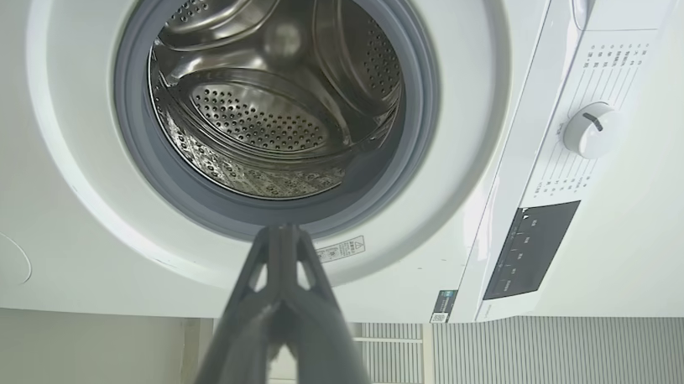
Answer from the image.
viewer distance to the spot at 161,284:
52.5 centimeters
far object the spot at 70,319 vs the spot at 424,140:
The spot at 70,319
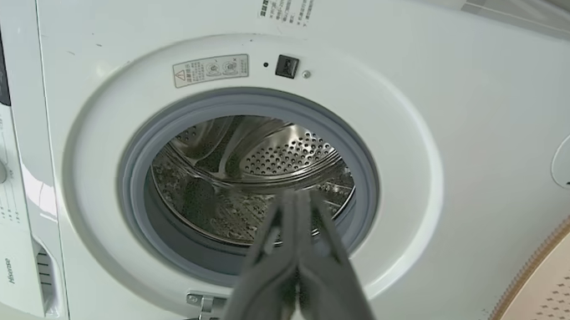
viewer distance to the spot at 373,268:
62.4 centimeters
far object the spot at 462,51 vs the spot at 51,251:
The spot at 51,251
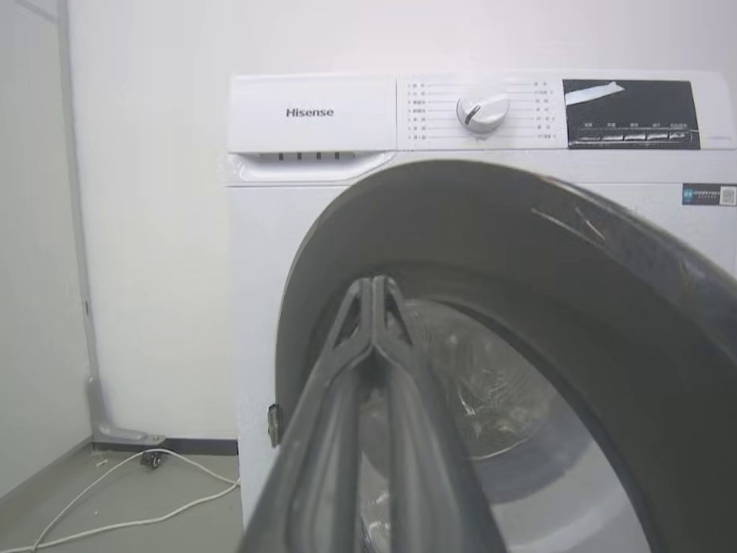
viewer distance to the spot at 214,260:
105.1 centimeters
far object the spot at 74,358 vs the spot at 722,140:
The spot at 74,358
